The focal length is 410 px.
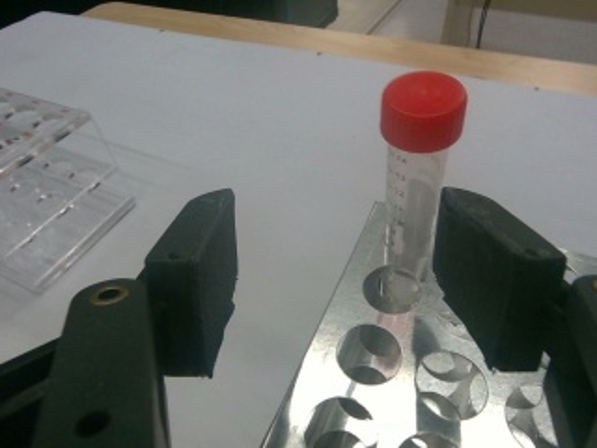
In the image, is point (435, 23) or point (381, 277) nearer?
point (381, 277)

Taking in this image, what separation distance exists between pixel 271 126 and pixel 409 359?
248 mm

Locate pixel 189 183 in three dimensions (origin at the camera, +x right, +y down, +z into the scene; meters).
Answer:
(-0.076, -0.028, 0.287)

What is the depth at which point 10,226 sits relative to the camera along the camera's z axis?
0.216 m

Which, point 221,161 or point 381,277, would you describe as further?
point 221,161

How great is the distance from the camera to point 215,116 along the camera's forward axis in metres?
0.342

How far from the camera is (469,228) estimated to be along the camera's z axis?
85mm

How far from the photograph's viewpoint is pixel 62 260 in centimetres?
24.1

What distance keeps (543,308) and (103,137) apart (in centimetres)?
34.2

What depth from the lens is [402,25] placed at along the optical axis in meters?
2.107

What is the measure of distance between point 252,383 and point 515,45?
208.5 cm

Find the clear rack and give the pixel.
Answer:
[6, 176]

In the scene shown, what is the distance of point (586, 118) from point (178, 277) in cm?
34.7

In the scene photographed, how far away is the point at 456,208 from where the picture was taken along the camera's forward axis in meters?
0.092

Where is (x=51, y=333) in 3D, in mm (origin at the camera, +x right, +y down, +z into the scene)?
(-129, 57, 214)

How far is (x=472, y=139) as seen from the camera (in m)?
0.297

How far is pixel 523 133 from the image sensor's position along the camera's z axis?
29.7cm

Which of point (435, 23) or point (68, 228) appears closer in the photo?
point (68, 228)
